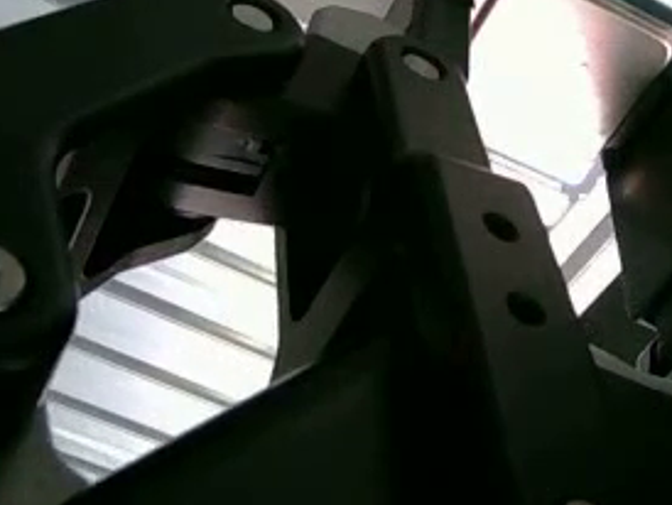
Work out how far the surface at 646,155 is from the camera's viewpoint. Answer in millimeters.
Roughly 146 mm.
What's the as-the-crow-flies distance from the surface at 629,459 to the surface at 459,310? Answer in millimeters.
Roughly 17 mm.
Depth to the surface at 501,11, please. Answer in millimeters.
Roughly 140 mm.
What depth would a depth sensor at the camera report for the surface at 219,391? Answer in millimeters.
Roughly 468 mm.
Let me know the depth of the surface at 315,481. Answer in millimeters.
Roughly 71 mm.
